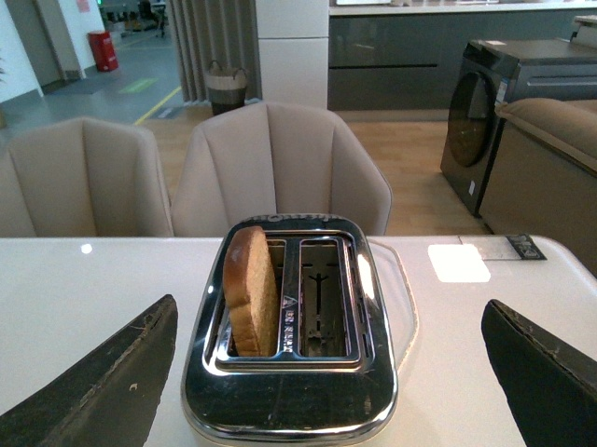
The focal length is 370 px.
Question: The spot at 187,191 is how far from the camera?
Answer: roughly 31.1 inches

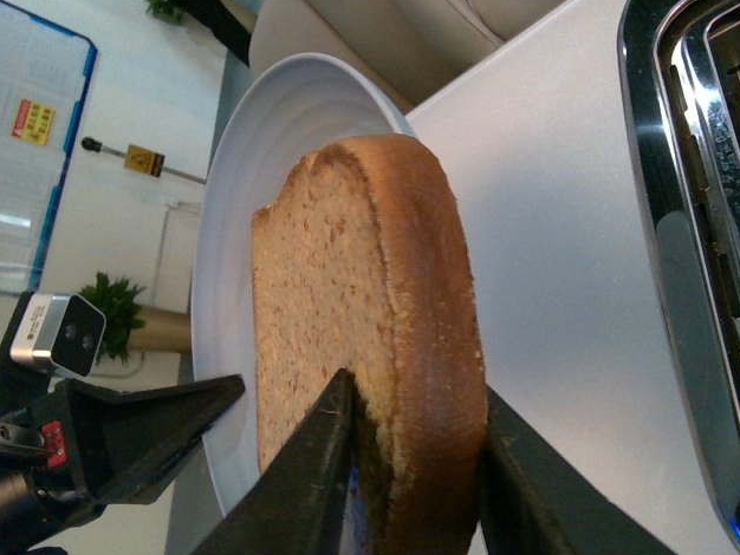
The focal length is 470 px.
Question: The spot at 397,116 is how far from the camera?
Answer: roughly 4.9 inches

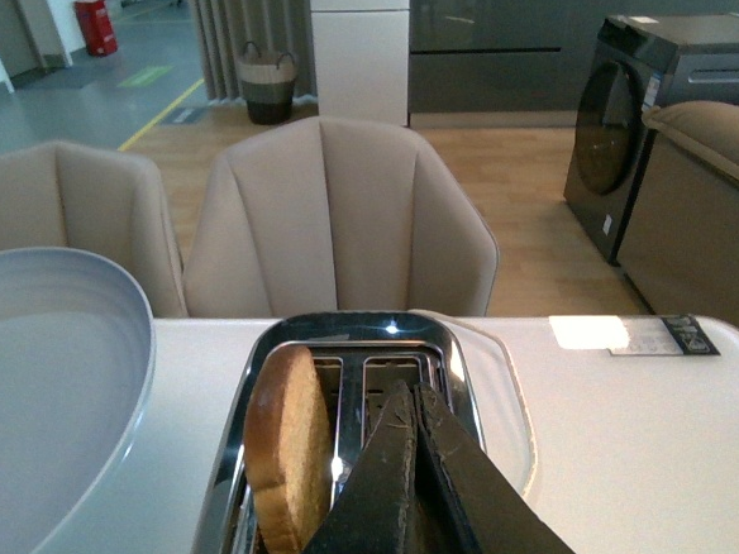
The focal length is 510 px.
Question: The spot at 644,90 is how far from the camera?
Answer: roughly 70.8 inches

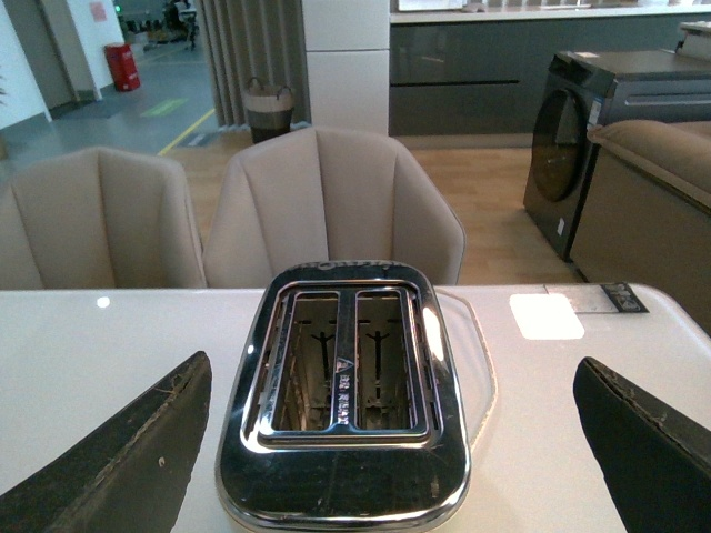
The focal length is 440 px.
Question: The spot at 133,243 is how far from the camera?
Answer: roughly 33.2 inches

